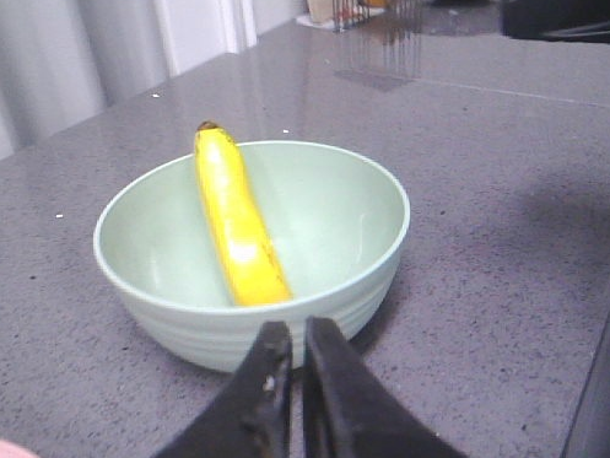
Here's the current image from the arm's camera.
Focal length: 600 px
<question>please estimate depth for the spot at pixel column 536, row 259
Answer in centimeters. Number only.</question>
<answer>48.0</answer>
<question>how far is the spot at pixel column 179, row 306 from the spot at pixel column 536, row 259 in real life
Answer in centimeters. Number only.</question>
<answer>30.2</answer>
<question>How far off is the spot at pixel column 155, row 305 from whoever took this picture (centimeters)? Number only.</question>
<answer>30.8</answer>
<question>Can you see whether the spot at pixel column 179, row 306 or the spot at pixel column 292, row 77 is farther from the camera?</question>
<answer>spot at pixel column 292, row 77</answer>
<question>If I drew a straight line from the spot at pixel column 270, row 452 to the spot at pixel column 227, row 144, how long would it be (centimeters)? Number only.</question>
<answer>37.7</answer>
